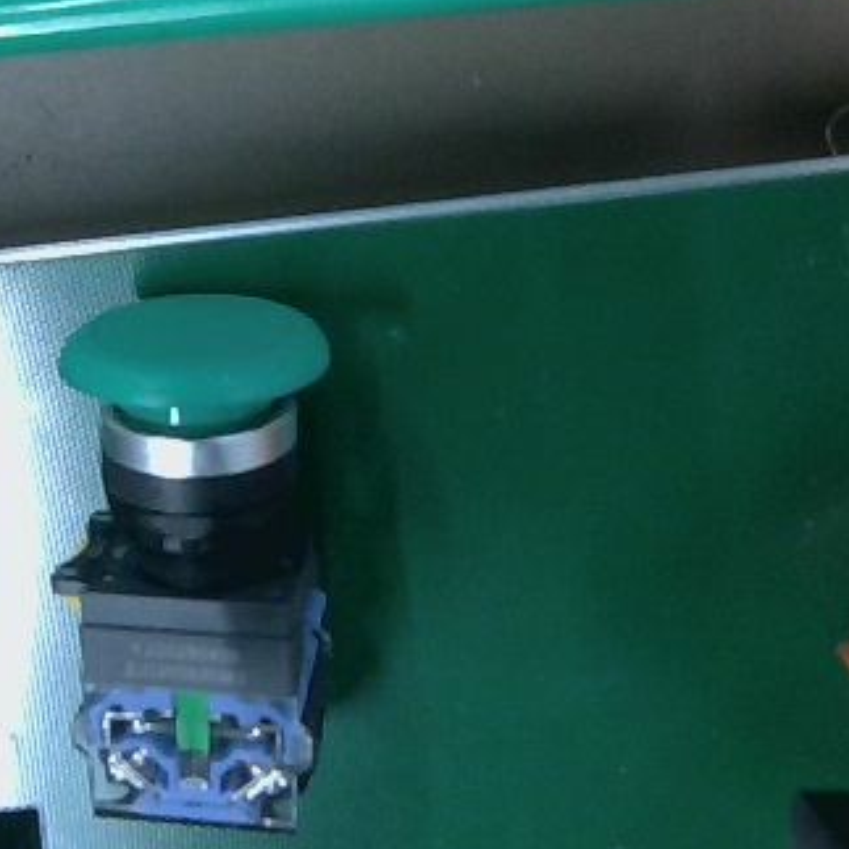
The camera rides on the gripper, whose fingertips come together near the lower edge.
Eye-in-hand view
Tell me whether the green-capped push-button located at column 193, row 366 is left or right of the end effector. Left.
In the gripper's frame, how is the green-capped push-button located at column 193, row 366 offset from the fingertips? Left 29 mm; up 61 mm; forward 13 mm.
